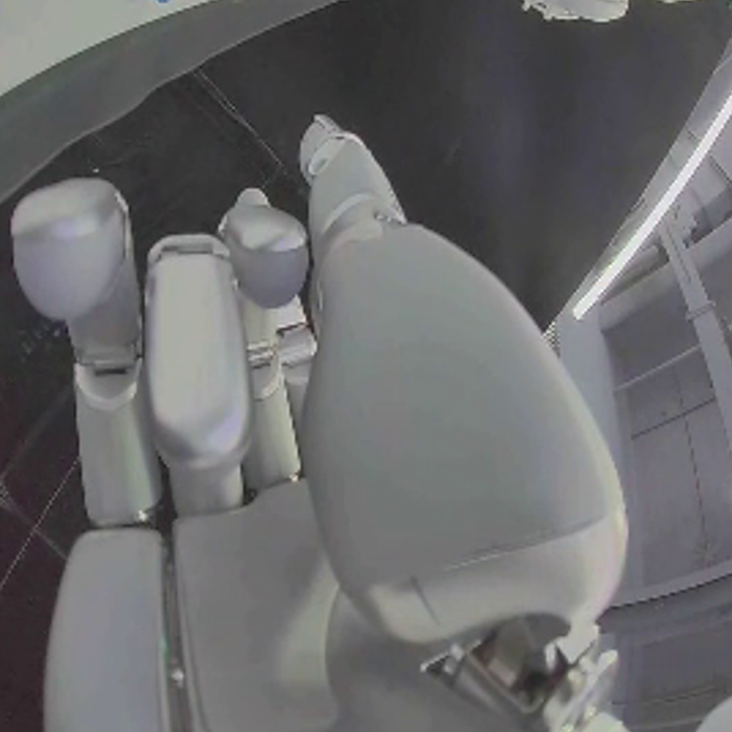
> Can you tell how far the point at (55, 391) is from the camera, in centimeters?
roughly 54.3 cm
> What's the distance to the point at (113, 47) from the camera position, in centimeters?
roughly 17.0 cm
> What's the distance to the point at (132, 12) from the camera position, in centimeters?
roughly 15.9 cm
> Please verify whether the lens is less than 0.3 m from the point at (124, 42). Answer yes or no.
yes
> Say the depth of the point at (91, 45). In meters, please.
roughly 0.149 m
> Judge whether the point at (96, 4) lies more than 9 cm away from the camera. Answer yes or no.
yes
